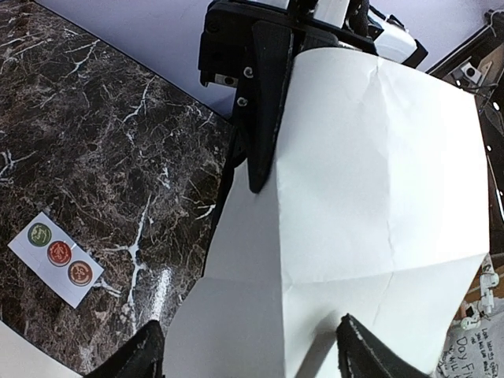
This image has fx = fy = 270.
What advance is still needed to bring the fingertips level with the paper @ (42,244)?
0.147 meters
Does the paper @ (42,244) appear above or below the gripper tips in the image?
above
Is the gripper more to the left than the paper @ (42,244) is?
no
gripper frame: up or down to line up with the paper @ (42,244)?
down
